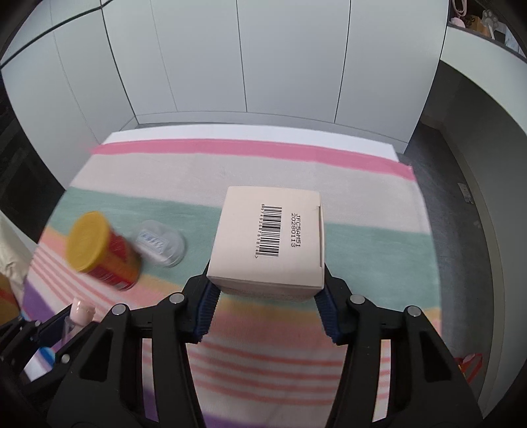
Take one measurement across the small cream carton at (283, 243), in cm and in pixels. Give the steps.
Real size ≈ 5.1 cm
Endpoints: (215, 238), (324, 247)
Size in pixels = √((324 − 215)² + (247 − 238)²) = 109 px
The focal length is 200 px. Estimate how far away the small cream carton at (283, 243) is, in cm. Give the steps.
Depth = focal length × real size / size in pixels = 200 × 5.1 / 109 = 9.4 cm
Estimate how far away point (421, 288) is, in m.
0.14
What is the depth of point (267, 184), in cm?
21.7
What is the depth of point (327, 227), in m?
0.18
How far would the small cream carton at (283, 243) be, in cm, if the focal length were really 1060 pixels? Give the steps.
Depth = focal length × real size / size in pixels = 1060 × 5.1 / 109 = 49.6 cm
